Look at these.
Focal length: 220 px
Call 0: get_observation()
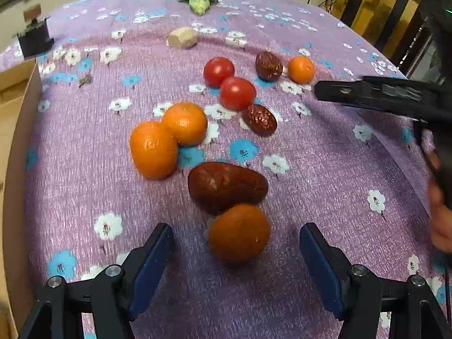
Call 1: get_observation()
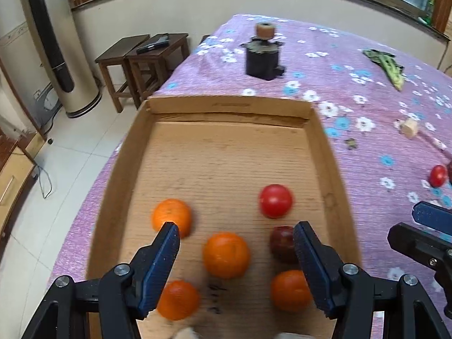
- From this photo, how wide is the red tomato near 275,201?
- 3.0 cm.
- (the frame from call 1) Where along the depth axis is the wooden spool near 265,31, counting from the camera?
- 29.4 cm.
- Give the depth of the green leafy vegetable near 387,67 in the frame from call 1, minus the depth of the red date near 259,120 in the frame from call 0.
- 21.6 cm.
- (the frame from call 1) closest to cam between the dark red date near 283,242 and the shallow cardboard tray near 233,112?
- The dark red date.
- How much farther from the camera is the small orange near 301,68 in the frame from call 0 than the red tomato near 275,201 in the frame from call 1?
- 4.3 cm.
